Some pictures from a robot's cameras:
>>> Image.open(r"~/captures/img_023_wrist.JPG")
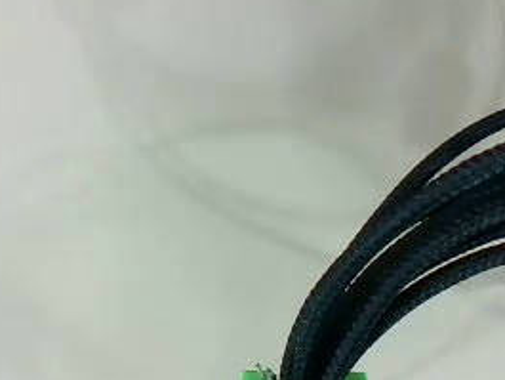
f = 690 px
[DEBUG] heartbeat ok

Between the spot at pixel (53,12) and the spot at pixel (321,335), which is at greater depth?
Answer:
the spot at pixel (53,12)
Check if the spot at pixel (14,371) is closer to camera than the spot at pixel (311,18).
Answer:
no
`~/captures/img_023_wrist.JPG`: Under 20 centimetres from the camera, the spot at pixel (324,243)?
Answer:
no
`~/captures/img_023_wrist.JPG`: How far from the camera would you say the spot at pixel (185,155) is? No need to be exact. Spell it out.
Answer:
twenty-five centimetres
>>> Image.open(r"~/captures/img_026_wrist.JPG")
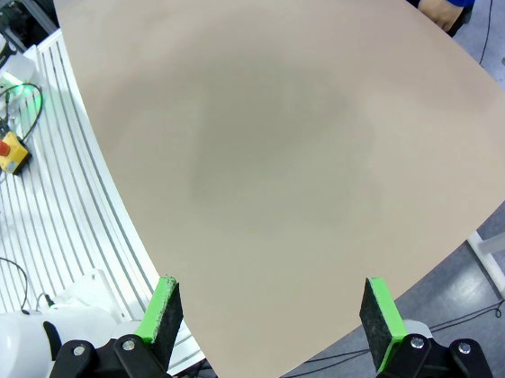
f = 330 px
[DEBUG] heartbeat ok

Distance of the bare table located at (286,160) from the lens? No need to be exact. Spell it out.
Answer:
forty-two centimetres
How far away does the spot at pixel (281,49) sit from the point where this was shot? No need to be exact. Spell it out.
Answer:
forty-eight centimetres
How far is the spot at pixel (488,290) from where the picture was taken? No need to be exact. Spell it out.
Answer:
one hundred six centimetres
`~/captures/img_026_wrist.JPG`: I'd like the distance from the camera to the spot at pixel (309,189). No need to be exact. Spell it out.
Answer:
forty centimetres
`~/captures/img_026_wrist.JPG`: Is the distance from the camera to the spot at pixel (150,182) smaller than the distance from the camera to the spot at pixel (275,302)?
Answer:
no
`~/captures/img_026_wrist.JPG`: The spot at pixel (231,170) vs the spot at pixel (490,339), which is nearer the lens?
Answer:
the spot at pixel (231,170)
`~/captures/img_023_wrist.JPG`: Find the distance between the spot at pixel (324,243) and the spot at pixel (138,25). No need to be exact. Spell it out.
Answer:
eleven centimetres
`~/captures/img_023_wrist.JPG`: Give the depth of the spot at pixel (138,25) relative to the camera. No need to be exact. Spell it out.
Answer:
twenty-two centimetres
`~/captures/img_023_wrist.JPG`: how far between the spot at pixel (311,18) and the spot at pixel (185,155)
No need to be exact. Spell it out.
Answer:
seven centimetres
